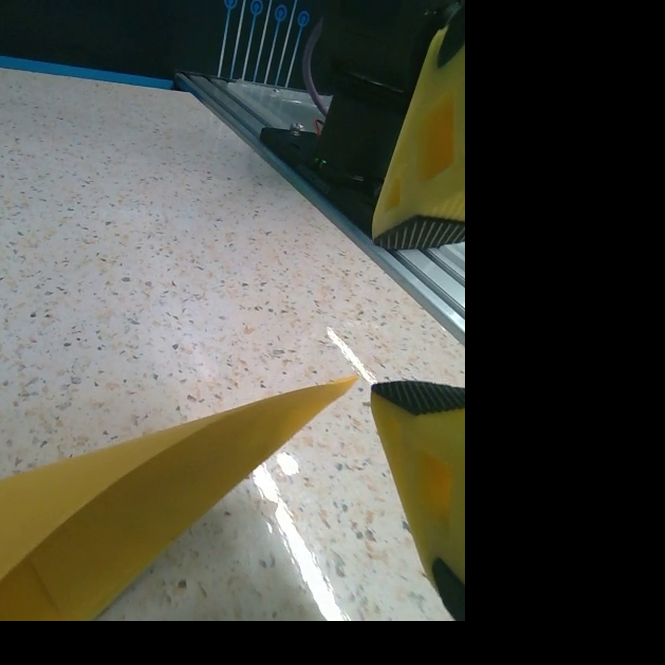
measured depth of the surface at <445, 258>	11.1in.
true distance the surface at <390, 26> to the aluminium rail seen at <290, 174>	4.8in.
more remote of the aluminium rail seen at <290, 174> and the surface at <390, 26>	The aluminium rail seen at <290, 174>.
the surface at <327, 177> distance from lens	12.9in.
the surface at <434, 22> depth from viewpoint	9.5in.
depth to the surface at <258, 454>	4.9in.
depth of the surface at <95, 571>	3.8in.
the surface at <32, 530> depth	3.8in.
